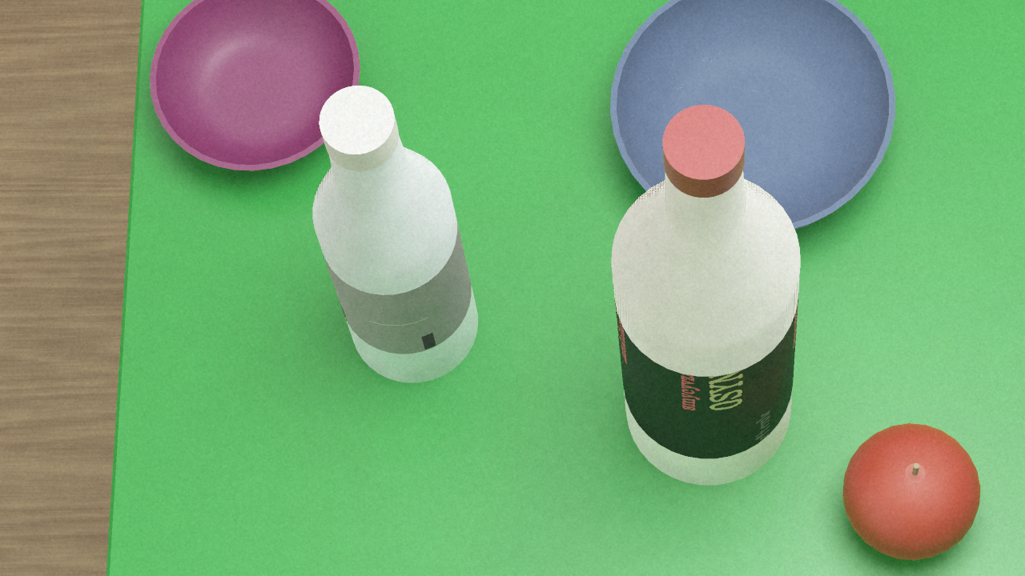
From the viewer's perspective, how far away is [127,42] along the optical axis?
95.14 inches

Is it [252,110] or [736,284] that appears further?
[252,110]

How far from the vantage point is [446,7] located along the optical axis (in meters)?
1.432

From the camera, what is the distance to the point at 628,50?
4.529ft

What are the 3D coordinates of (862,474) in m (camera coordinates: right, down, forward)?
(0.154, 0.082, 1.283)

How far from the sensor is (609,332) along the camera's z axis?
53.76 inches

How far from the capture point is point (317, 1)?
55.47 inches

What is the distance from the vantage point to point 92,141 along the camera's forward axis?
2386 mm

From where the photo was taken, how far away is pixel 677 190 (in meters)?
1.085

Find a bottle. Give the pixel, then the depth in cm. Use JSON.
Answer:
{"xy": [706, 308], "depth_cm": 114.7}

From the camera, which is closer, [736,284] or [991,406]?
[736,284]

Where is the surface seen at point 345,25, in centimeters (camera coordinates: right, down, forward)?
(-8.0, -12.6, 140.3)

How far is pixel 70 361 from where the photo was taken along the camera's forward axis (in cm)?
231.8

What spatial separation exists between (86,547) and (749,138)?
1013 millimetres

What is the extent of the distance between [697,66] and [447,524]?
0.255m

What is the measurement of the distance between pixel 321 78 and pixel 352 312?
0.166m

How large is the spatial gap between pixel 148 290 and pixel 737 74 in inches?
11.81

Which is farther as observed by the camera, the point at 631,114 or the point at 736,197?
the point at 631,114
